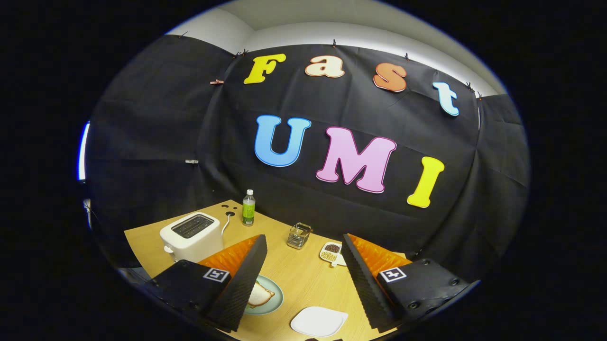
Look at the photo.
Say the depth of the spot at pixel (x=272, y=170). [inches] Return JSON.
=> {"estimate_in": 33.2}
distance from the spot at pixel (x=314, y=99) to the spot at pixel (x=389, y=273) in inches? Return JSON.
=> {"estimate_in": 34.2}
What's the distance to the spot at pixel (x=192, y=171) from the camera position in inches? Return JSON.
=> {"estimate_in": 35.8}
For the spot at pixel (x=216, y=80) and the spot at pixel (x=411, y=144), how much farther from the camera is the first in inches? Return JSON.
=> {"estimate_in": 8.3}
